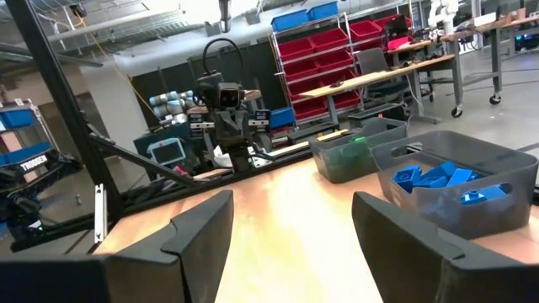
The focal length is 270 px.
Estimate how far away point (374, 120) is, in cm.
69.4
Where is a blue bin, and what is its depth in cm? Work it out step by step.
Location: (290, 20)
Opposite edges: (272, 25), (307, 16)
Apparent span = sqrt((307 - 272)**2 + (25 - 16)**2) = 36 px
Physical span ~ 58.8 cm
Depth = focal length * physical span / apparent span = 270 * 58.8 / 36 = 441.0 cm
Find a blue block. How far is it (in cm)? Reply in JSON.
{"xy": [407, 177], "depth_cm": 45.0}
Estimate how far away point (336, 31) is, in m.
4.51
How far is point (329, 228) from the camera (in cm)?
43.3
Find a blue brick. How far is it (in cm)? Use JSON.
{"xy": [444, 171], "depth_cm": 40.1}
